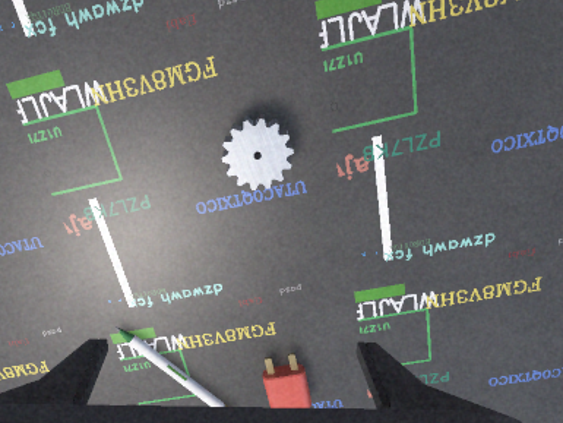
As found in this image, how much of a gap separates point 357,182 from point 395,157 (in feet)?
0.107

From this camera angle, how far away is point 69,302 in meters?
0.404

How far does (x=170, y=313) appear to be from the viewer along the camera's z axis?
414 millimetres

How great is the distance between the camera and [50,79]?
34.0cm

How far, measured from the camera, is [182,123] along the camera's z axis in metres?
0.358

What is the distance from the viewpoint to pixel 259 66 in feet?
1.142

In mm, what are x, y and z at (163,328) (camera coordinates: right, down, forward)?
(-110, 108, 419)

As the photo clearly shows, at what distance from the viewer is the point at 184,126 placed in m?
0.358

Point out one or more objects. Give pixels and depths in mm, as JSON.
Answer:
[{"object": "pen", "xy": [171, 369], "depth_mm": 425}, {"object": "gear", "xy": [262, 142], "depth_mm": 345}, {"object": "plug", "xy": [287, 384], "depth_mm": 426}]

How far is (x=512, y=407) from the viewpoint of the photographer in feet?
1.547

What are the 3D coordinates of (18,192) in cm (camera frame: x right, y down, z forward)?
(-21.5, -1.6, 36.7)

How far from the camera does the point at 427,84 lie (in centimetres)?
36.0
